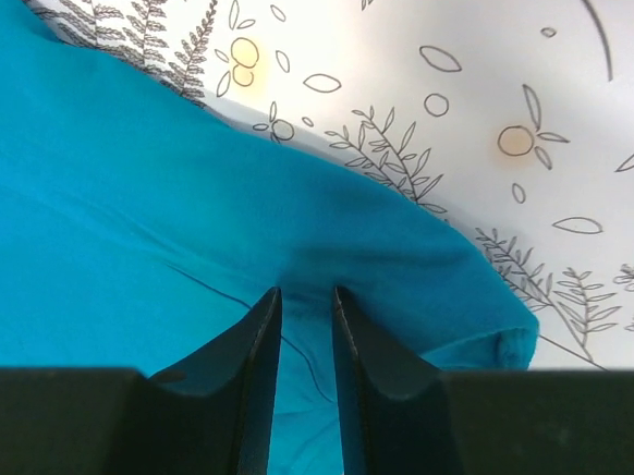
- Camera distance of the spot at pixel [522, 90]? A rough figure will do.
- 11 cm
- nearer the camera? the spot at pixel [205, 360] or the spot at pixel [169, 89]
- the spot at pixel [205, 360]
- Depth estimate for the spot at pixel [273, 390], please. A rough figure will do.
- 12 cm
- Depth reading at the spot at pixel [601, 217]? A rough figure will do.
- 11 cm
